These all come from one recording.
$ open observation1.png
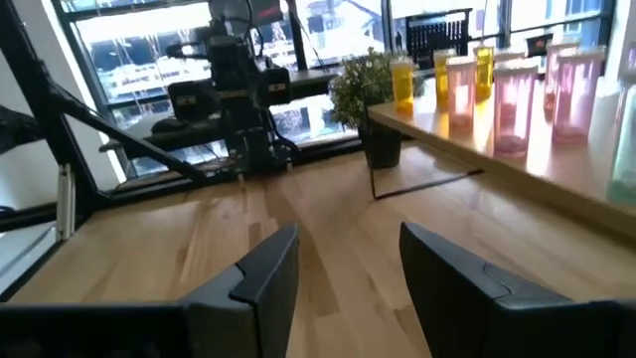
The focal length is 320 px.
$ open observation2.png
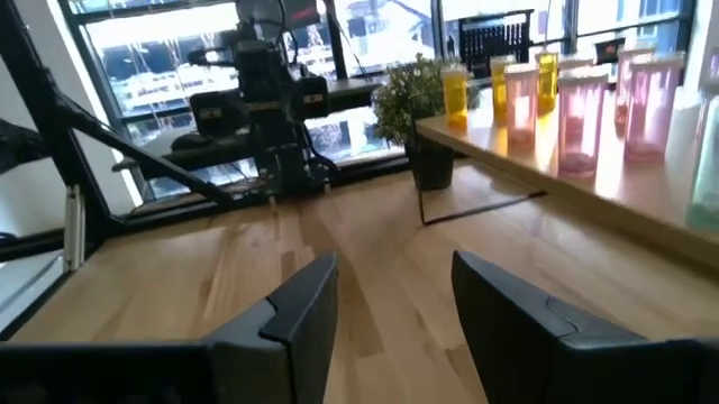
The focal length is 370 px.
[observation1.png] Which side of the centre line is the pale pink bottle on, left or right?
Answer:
right
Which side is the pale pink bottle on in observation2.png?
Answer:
right
